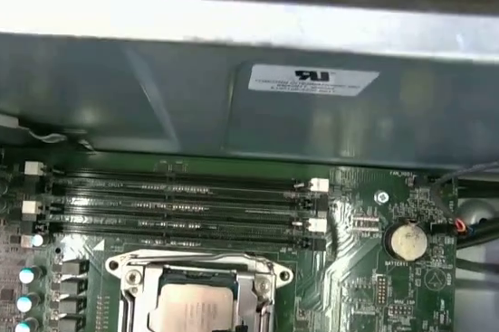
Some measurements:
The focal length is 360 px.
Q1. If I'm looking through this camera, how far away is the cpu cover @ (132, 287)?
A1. Depth: 19.3 centimeters.

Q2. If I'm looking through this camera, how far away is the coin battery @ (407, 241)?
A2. Depth: 19.3 centimeters.

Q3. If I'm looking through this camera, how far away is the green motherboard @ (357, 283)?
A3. Depth: 19.8 centimeters.

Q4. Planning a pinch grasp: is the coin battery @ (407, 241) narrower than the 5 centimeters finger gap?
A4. yes

